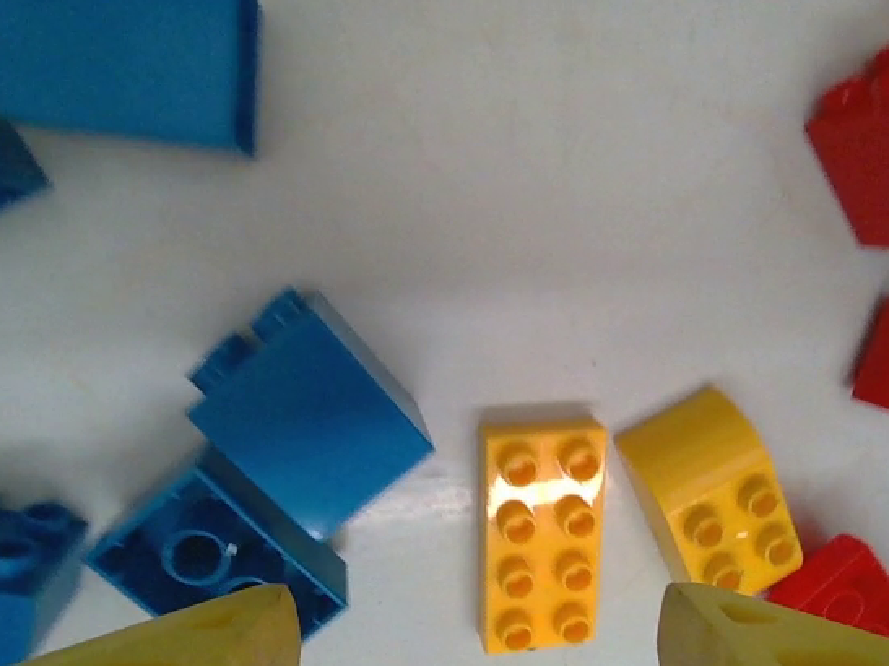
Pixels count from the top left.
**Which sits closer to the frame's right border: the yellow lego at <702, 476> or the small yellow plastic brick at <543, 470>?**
The yellow lego.

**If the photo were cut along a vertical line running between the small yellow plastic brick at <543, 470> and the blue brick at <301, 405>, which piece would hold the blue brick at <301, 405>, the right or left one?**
Left.

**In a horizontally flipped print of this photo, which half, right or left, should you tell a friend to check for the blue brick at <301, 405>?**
Right.

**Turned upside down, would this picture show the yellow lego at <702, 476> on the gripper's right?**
No.

